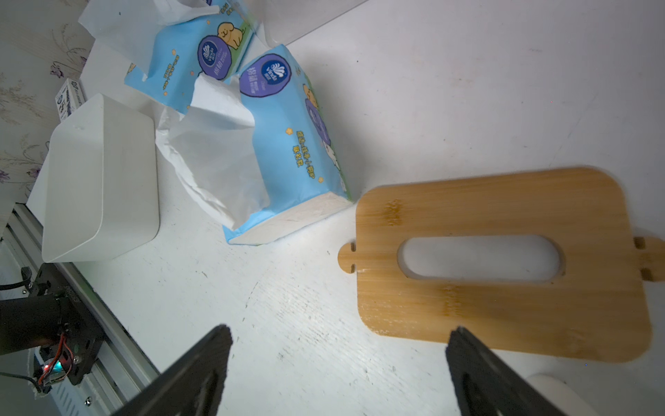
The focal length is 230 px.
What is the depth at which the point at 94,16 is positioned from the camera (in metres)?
0.199

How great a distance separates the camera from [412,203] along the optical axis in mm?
191

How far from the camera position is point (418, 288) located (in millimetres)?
180

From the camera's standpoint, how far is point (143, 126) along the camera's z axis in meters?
0.322

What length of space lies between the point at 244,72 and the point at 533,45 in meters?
0.228

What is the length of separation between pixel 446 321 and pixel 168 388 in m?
0.168

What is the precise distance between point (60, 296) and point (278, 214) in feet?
1.332

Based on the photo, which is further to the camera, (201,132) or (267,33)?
(267,33)

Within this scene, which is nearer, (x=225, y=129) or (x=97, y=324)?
(x=225, y=129)

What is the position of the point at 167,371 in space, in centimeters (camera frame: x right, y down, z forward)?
(-5.2, 4.8, 7.2)

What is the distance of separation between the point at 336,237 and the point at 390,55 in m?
0.168

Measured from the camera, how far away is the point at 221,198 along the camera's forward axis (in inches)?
5.99

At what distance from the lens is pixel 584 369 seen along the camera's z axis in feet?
0.472

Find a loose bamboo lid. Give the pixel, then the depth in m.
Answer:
[468,316], 0.166 m

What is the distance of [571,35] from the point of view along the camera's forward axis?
0.172 meters

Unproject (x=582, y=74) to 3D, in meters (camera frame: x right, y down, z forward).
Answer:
(0.177, -0.088, 0.166)

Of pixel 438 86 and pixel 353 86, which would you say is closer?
pixel 438 86

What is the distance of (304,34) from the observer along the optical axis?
263mm
